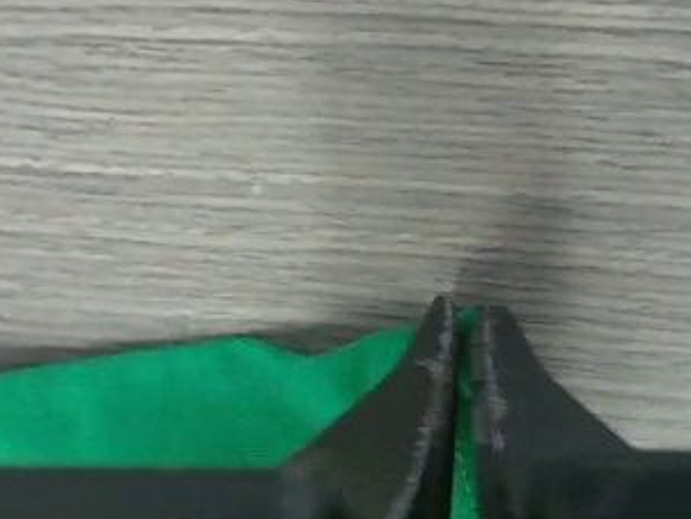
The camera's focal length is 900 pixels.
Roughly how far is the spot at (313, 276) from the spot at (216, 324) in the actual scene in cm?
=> Around 2 cm
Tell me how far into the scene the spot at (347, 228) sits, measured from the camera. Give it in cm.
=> Around 15 cm
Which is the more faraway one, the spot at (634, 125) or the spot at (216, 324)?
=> The spot at (216, 324)
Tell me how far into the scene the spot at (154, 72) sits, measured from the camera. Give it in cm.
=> Around 15 cm
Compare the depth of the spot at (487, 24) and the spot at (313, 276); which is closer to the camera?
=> The spot at (487, 24)
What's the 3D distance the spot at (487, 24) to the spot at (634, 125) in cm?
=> Around 3 cm
